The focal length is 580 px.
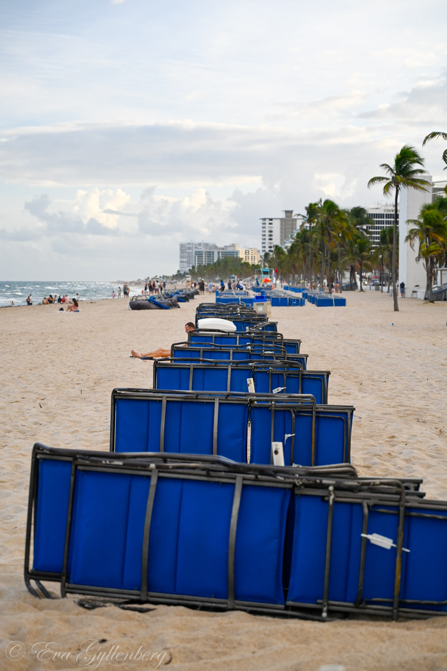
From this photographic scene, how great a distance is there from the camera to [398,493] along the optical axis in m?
2.98

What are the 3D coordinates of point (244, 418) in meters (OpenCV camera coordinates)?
(0.18, 0.71, 5.01)

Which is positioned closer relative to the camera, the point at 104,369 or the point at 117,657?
the point at 117,657

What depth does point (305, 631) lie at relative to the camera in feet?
9.29

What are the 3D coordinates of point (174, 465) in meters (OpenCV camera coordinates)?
(-0.26, 0.70, 3.12)

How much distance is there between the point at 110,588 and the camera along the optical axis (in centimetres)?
320

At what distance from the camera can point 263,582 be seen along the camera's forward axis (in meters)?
3.08

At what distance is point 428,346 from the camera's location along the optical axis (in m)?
16.8

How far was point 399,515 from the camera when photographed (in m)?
2.97

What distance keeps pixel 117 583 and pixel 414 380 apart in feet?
31.0

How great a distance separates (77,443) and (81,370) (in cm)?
623

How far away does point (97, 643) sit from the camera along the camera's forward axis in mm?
2766

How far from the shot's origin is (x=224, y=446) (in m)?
5.00

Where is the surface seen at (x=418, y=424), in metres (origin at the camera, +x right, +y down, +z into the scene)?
(2.70, 1.24, 8.05)

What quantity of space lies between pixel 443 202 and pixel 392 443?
44221mm

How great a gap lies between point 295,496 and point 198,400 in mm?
2074

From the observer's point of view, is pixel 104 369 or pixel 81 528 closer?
pixel 81 528

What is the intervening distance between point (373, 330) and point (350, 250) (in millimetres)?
59110

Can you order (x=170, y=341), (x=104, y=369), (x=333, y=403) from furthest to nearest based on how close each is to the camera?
1. (x=170, y=341)
2. (x=104, y=369)
3. (x=333, y=403)

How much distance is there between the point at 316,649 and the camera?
104 inches

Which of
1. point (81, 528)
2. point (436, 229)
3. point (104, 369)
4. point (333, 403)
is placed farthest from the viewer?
point (436, 229)

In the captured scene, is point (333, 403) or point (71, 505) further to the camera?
point (333, 403)

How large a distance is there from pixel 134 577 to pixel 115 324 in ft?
79.8
